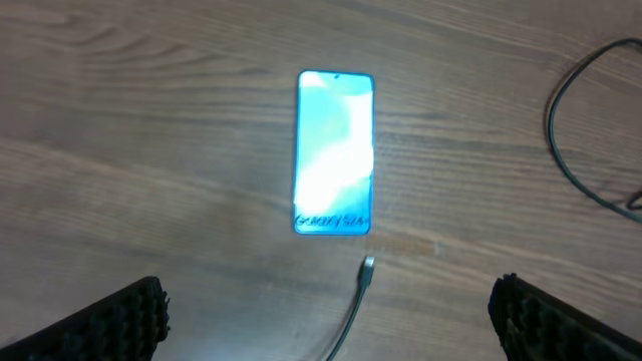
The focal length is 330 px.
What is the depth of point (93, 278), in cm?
28.9
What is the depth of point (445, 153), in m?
0.34
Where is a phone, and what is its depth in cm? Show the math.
Pixel: (335, 114)
Edge pixels: (332, 234), (336, 72)
Size in the image = sqrt((336 - 332)**2 + (234 - 72)**2) = 162 px
Real size ~ 15.6 cm
Distance from the camera = focal length * real size / size in the image = 330 * 15.6 / 162 = 31.8 cm
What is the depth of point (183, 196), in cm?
30.1
